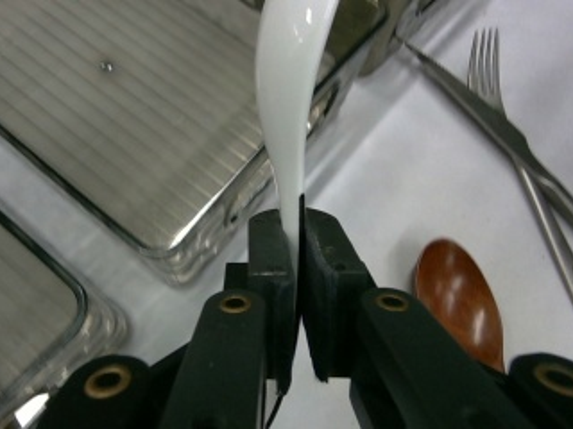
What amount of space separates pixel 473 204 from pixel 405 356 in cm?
20.7

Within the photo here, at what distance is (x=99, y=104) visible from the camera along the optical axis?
0.732 feet

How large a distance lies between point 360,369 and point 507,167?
8.92 inches

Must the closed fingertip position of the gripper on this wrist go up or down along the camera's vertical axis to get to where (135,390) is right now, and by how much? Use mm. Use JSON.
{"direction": "down", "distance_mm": 17}

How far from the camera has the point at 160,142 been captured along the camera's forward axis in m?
0.221

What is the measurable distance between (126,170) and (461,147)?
205 millimetres

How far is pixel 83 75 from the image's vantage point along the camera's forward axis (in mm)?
228

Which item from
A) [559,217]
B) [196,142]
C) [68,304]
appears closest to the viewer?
[68,304]

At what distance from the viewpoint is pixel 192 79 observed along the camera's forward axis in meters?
0.239

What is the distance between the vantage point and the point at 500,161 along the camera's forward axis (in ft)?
0.837

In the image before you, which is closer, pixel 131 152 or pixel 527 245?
pixel 131 152

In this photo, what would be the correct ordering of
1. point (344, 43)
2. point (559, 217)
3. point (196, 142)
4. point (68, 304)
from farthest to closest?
point (559, 217)
point (196, 142)
point (344, 43)
point (68, 304)

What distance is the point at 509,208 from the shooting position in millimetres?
244

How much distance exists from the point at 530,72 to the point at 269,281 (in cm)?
29.6

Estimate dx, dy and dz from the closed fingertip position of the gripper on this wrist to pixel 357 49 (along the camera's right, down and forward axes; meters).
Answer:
(0.029, -0.078, 0.054)

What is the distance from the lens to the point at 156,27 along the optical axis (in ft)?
0.817

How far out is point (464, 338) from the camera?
194mm

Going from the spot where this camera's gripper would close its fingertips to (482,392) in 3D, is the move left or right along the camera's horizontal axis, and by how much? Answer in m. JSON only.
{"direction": "right", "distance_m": 0.024}

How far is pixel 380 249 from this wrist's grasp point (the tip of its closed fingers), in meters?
0.119

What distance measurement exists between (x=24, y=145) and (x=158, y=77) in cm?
8.7

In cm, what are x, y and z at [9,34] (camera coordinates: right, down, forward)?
(-17.5, -11.4, 23.1)

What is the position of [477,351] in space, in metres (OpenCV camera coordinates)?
(0.091, 0.066, 0.193)

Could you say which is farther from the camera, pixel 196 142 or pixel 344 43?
pixel 196 142

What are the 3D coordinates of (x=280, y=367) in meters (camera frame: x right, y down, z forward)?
(-0.001, 0.031, 0.078)

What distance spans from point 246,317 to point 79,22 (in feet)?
0.850

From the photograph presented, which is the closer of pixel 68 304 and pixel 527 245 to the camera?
pixel 68 304

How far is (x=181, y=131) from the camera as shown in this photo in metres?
0.225
